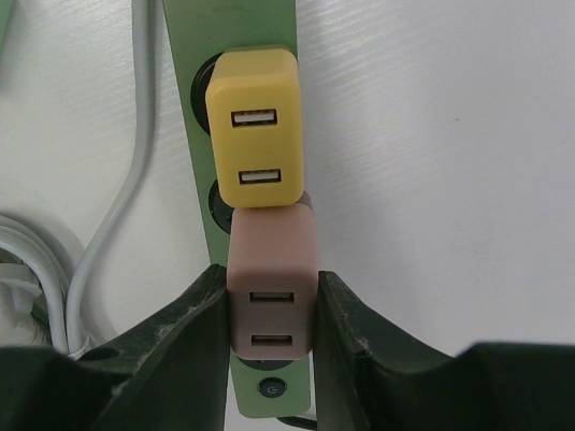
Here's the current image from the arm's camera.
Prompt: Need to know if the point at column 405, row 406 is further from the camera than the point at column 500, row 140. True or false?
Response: false

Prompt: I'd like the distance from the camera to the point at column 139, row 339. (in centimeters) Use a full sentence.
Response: The image puts the point at column 139, row 339 at a depth of 7.9 centimetres.

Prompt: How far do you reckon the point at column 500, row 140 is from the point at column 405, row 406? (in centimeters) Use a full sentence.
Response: distance from the point at column 500, row 140 to the point at column 405, row 406 is roughly 18.7 centimetres

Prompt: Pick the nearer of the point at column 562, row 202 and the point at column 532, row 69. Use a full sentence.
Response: Comparing how far the point at column 562, row 202 and the point at column 532, row 69 are from the camera, the nearer is the point at column 532, row 69.

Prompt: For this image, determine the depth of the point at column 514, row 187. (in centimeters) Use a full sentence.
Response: As far as I can tell, the point at column 514, row 187 is 21.8 centimetres from the camera.

